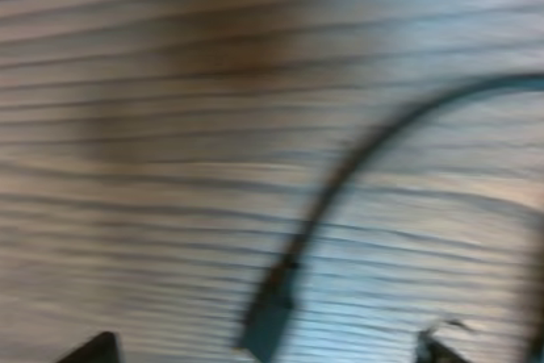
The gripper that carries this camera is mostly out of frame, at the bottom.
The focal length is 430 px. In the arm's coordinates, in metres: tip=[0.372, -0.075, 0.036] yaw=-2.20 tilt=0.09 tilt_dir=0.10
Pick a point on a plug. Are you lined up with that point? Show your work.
Plug: at (272, 309)
Spot straight below the gripper: (277, 260)
Gap right in the image ≈ -0.002 m
Gap up in the image ≈ -0.020 m
Image right, in the arm's axes = (cos(yaw), sin(yaw)) = (cos(-2.20), sin(-2.20)) = (-0.589, -0.808)
Image up, in the arm's axes = (-sin(yaw), cos(yaw)) = (0.808, -0.589)
Move = gap right × image right + gap up × image up = -0.002 × (-0.589, -0.808) + (-0.020) × (0.808, -0.589) = (-0.015, 0.013) m
New position = tip + move = (0.372, -0.075) + (-0.015, 0.013) = (0.357, -0.062) m
Distance to move = √((-0.015)² + 0.013²) = 0.01985 m
Lined up (within 0.02 m)? 0.01985 < 0.02, so yes
